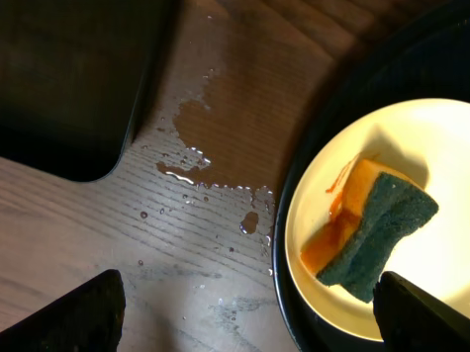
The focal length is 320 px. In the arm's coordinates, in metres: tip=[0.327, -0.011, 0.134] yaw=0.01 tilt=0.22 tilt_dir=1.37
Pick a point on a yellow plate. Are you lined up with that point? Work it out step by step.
Yellow plate: at (441, 139)
Spot straight below the gripper: (239, 174)
Error right in the image ≈ 0.141 m
Error up in the image ≈ 0.028 m
Image right, in the arm's axes = (cos(yaw), sin(yaw)) = (cos(0.01), sin(0.01)) = (1.000, 0.010)
Image up, in the arm's axes = (-sin(yaw), cos(yaw)) = (-0.010, 1.000)
Move = error right × image right + error up × image up = 0.141 × (1.000, 0.010) + 0.028 × (-0.010, 1.000) = (0.141, 0.029) m
Goal = tip + move = (0.327, -0.011) + (0.141, 0.029) = (0.468, 0.018) m
Length of the move = √(0.141² + 0.029²) = 0.144 m
Lined up (within 0.02 m)? 0.144 ≥ 0.02, so no
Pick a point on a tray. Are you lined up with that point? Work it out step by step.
Tray: at (463, 55)
Spot straight below the gripper: (239, 174)
Error right in the image ≈ 0.148 m
Error up in the image ≈ 0.084 m
Image right, in the arm's axes = (cos(yaw), sin(yaw)) = (cos(0.01), sin(0.01)) = (1.000, 0.010)
Image up, in the arm's axes = (-sin(yaw), cos(yaw)) = (-0.010, 1.000)
Move = error right × image right + error up × image up = 0.148 × (1.000, 0.010) + 0.084 × (-0.010, 1.000) = (0.147, 0.085) m
Goal = tip + move = (0.327, -0.011) + (0.147, 0.085) = (0.474, 0.074) m
Length of the move = √(0.147² + 0.085²) = 0.170 m
Lined up (within 0.02 m)? 0.170 ≥ 0.02, so no
